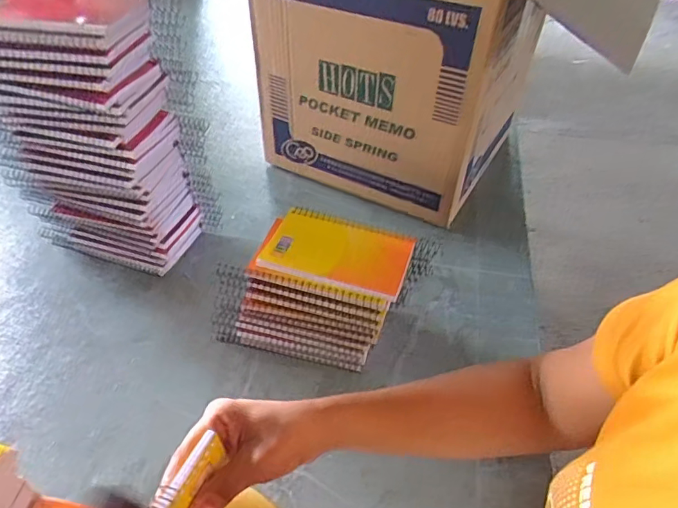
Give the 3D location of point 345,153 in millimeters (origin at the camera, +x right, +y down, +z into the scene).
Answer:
(8, -135, 643)

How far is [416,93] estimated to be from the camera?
53.9cm

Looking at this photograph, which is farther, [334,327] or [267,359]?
[267,359]

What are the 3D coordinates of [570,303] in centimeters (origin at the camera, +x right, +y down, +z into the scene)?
(83.6, 18.0, 173.3)

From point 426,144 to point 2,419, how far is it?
1.701 feet

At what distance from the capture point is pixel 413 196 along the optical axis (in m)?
0.632

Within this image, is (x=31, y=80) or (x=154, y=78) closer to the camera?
(x=31, y=80)

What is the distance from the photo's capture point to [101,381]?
476 millimetres

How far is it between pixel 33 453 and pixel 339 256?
1.050 feet

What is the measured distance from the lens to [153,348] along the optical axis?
1.637ft

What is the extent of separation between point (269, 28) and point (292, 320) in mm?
366

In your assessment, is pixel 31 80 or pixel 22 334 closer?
pixel 31 80

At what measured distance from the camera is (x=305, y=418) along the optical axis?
13.32 inches

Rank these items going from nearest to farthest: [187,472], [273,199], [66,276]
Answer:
[187,472] < [66,276] < [273,199]

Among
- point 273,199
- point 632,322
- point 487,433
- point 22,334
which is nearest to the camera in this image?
point 632,322

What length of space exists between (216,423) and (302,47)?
438 millimetres

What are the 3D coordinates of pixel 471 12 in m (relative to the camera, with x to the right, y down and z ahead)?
(0.125, -0.229, 0.455)

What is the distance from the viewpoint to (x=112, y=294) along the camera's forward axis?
0.555 m

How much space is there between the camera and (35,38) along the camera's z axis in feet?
1.276

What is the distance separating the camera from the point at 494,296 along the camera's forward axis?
568mm

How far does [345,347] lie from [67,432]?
26.5 cm

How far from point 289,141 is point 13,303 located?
39.2 centimetres

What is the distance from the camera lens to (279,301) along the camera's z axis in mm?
443
